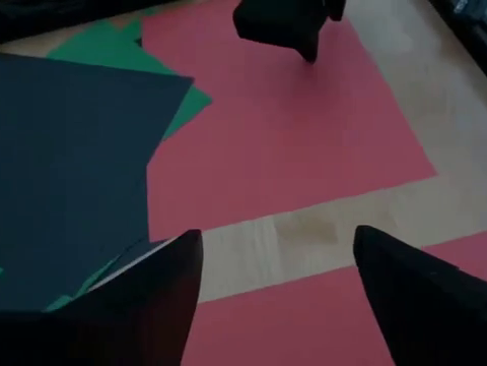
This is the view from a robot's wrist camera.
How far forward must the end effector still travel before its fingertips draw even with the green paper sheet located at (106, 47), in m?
0.331 m forward.
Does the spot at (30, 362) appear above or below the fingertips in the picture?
In the picture, the spot at (30, 362) is below the fingertips.
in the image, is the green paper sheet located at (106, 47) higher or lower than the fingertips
The green paper sheet located at (106, 47) is higher in the image.
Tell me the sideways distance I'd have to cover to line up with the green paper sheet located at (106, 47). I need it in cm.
Best guess: 17.9 cm left.
